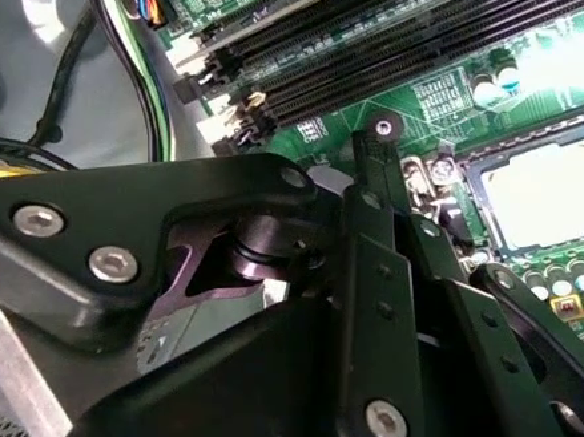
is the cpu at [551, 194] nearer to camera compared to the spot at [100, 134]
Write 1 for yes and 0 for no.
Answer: 1
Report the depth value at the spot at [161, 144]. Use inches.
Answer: 6.7 inches.
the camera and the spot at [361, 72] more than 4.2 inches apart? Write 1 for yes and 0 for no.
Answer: 1
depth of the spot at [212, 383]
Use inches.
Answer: 2.7 inches, roughly.
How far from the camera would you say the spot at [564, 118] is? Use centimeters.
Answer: Roughly 14.3 centimeters from the viewpoint.
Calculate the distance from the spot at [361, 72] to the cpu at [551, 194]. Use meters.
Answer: I get 0.067 meters.
